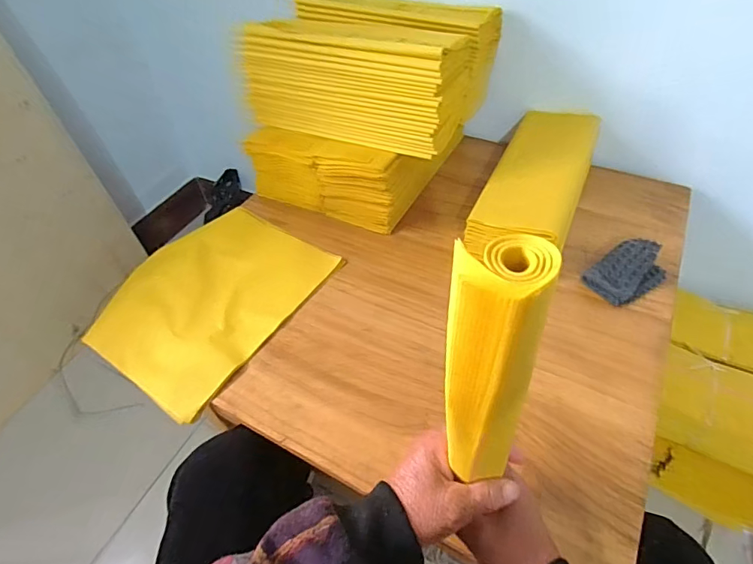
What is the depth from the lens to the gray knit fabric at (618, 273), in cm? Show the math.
Edges: (591, 290), (659, 245)
Actual size across the view ≈ 11.1 cm
Size in pixels = √((659 - 591)² + (290 - 245)²) = 82 px
Focal length ≈ 450 px
Depth = focal length × actual size / size in pixels = 450 × 11.1 / 82 = 60.9 cm
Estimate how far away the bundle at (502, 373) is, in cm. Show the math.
Edges: (509, 234), (486, 479)
Actual size across the view ≈ 14.7 cm
Size in pixels = √((509 - 486)² + (479 - 234)²) = 246 px
Depth = focal length × actual size / size in pixels = 450 × 14.7 / 246 = 26.9 cm
